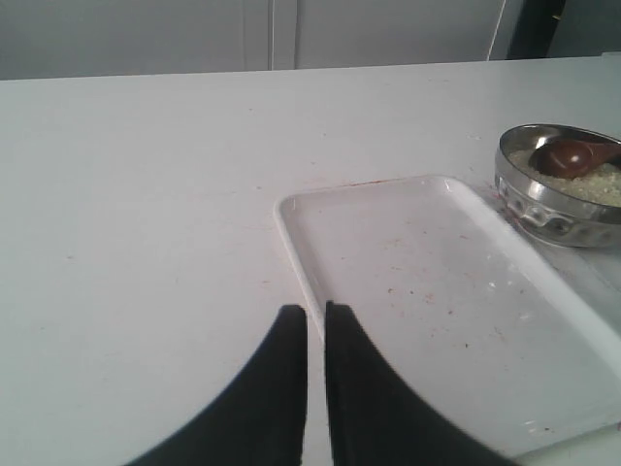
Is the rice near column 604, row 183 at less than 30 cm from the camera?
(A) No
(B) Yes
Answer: A
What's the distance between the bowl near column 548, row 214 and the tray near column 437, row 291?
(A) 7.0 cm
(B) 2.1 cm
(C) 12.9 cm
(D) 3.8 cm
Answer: C
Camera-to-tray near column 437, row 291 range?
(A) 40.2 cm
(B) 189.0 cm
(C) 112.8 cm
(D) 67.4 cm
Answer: A
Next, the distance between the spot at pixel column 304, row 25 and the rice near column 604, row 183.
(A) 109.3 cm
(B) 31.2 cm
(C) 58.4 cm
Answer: C
